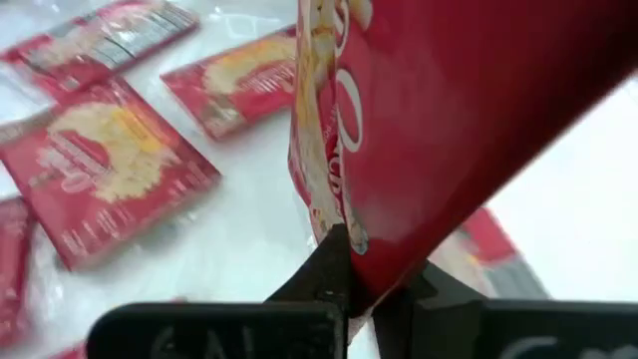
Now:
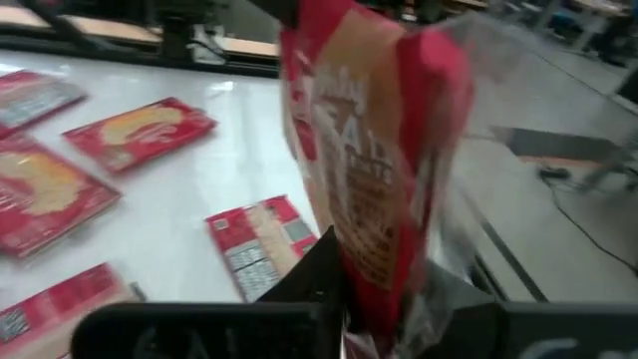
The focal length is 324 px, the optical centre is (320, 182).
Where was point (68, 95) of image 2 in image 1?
[178, 22]
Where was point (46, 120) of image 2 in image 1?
[150, 57]
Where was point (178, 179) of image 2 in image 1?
hidden
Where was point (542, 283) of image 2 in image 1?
out of view
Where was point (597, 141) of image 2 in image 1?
out of view
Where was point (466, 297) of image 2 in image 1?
on the gripper
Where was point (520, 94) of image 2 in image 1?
out of view
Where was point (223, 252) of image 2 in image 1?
hidden
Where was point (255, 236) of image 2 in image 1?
hidden
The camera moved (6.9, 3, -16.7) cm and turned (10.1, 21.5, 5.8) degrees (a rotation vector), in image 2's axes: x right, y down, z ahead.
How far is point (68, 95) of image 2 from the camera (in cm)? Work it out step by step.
Same point in image 1: (178, 22)
Lens distortion: small
Without the rotation = (178, 22) rotated by (-10.1, -21.5, -5.8) degrees = (-3, 78)
Shift in x = -3 - 68 = -71 px
Pixels from centre = -3 - 320 = -323 px
Depth = (focal length × move right - pixels from centre × move ahead) / shift = (324 × 6.9 - (-323) × (-16.7)) / (-71) = (2235.6 - 5394.1) / (-71) = -3158.5 / (-71) = 44.5 cm
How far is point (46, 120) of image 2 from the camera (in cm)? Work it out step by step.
Same point in image 1: (150, 57)
Lens distortion: small
Without the rotation = (150, 57) rotated by (-10.1, -21.5, -5.8) degrees = (-51, 118)
Shift in x = -51 - 46 = -97 px
Pixels from centre = -51 - 320 = -371 px
Depth = (focal length × move right - pixels from centre × move ahead) / shift = (324 × 6.9 - (-371) × (-16.7)) / (-97) = (2235.6 - 6195.7) / (-97) = -3960.1 / (-97) = 40.8 cm
